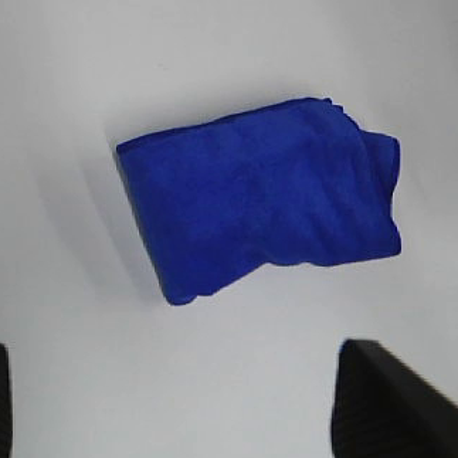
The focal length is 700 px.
Gripper aimed at the towel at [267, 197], within 2 inches? Yes or no?

No

Distance from the jaw tips to the towel along the approach axis?

Something like 11.7 inches.

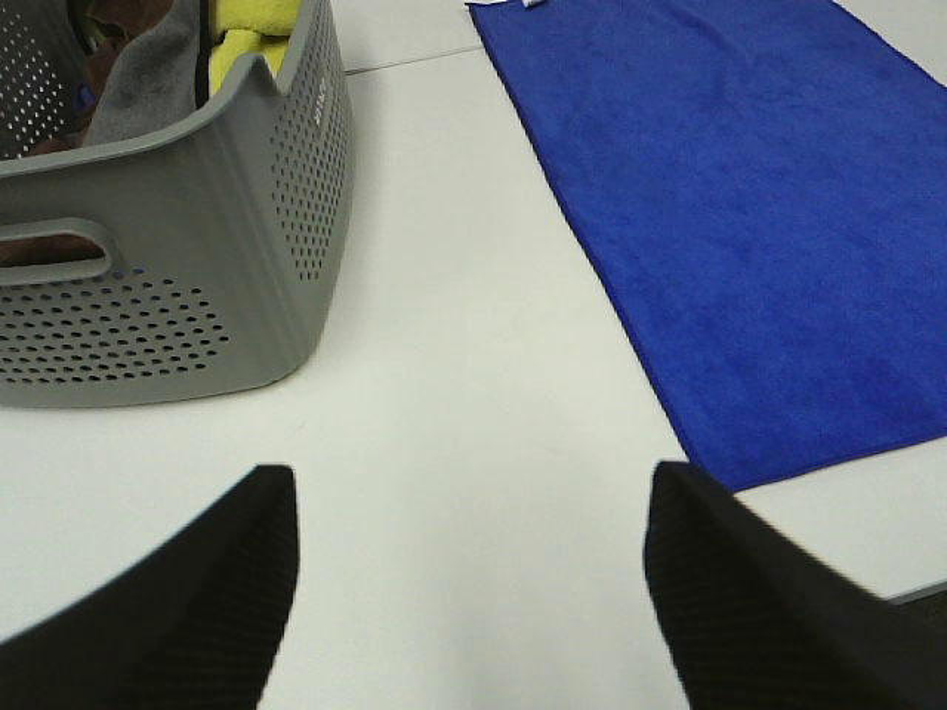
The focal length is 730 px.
Distance from the jaw tips to the grey perforated basket at [222, 253] along the approach axis?

Something like 9.9 inches.

